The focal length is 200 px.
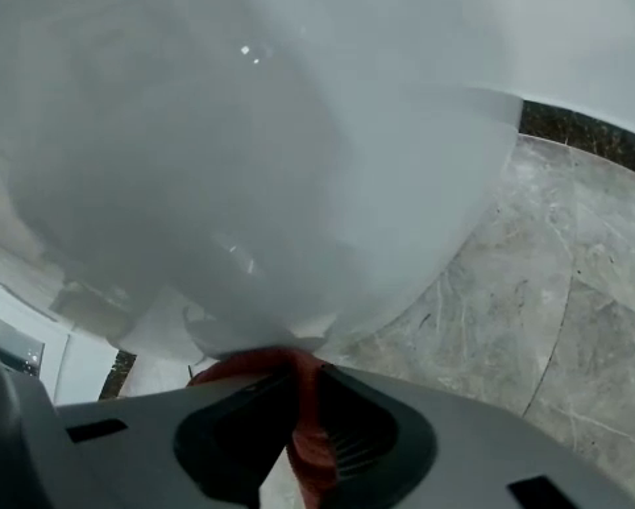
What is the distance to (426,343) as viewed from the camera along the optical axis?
25.1 centimetres

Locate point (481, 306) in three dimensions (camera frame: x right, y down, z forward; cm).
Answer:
(24.1, 7.3, 23.7)

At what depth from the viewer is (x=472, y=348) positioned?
8.48 inches

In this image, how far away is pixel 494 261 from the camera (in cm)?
25.8

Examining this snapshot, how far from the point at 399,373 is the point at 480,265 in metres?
0.212

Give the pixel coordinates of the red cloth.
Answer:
(279,364)

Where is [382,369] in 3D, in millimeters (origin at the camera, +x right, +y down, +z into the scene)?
(97, 170, 259)

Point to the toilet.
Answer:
(223,145)

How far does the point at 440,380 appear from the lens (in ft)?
0.702

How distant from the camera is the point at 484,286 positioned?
24.9cm

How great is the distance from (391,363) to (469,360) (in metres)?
0.110

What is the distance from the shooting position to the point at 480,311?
9.26 inches

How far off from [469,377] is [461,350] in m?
0.039

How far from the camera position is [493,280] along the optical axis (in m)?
0.246

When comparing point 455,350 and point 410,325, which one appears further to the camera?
point 410,325

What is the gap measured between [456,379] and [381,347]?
4.60 inches

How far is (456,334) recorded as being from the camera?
0.777 feet

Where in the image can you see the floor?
(577, 288)
